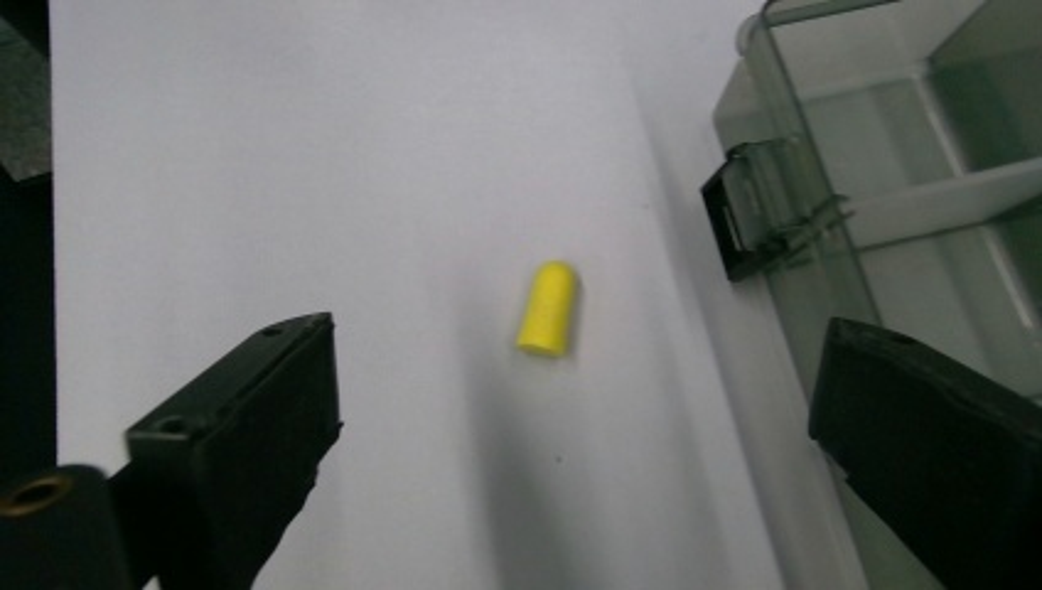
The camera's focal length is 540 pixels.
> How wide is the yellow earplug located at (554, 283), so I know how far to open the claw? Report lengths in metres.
0.011 metres
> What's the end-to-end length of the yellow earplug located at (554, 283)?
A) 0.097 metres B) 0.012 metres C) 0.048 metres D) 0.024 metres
D
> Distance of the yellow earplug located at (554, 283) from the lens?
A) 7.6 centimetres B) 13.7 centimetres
B
